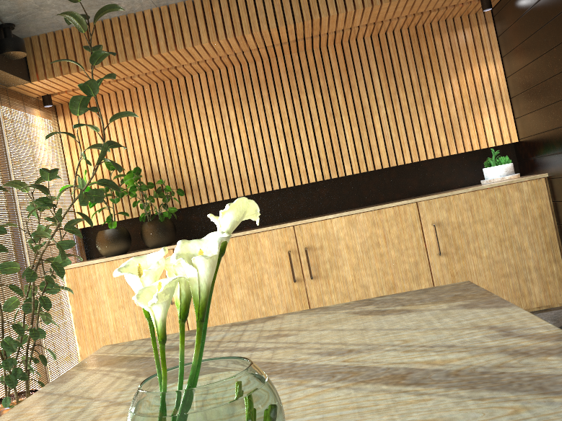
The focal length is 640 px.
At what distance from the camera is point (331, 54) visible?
22.7 feet

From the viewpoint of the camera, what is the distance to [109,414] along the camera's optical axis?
1.91m

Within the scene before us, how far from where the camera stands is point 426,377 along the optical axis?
1.71m

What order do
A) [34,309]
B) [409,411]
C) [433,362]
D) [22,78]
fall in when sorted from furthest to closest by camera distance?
[22,78] > [34,309] > [433,362] > [409,411]

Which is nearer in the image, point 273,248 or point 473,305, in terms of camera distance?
point 473,305

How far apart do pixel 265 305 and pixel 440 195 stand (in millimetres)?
2014

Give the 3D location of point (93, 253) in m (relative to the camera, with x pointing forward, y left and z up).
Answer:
(7.30, 2.16, -0.50)

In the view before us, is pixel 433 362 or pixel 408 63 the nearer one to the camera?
pixel 433 362

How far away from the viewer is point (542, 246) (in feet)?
20.5

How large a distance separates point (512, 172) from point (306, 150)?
2.11 meters

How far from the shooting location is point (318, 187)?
23.4ft

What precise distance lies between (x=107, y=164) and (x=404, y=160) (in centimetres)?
320

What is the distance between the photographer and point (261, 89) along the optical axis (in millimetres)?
6966

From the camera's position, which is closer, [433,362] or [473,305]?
[433,362]

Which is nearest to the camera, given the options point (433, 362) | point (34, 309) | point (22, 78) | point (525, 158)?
point (433, 362)

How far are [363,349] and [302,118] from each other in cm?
503

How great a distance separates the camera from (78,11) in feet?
18.2

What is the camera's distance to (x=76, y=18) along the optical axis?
4.30m

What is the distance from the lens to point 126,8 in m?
5.73

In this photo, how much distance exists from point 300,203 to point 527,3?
3.00m

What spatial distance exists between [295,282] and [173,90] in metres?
2.53

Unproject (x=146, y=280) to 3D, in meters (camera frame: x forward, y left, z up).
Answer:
(1.19, 0.25, -0.13)

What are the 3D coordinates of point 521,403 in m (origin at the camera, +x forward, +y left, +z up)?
(1.41, -0.52, -0.41)
